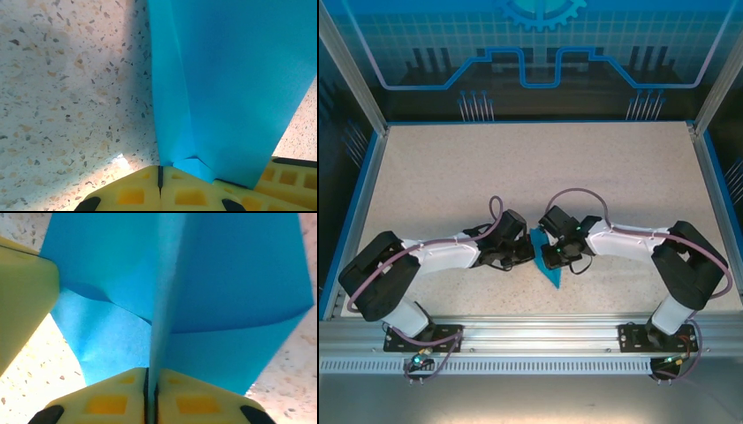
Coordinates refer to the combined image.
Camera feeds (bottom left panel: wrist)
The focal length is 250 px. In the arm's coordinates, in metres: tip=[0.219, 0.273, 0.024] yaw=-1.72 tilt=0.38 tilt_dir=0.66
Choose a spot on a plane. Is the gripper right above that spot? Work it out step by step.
Plane: pixel (222, 260)
Spot straight below the gripper: (160, 360)
Error right in the picture ≈ 0.024 m
Error up in the picture ≈ 0.044 m
Picture right, in the arm's axes = (cos(yaw), sin(yaw)) = (cos(-1.72), sin(-1.72)) = (-0.149, -0.989)
Picture up, in the arm's axes = (-sin(yaw), cos(yaw)) = (0.989, -0.149)
Move = error right × picture right + error up × picture up = 0.024 × (-0.149, -0.989) + 0.044 × (0.989, -0.149) = (0.040, -0.030) m
New position = tip + move = (0.219, 0.273) + (0.040, -0.030) = (0.259, 0.243) m
Distance to move = √(0.040² + (-0.030)²) = 0.050 m
Lined up (within 0.02 m)? 0.050 ≥ 0.02, so no
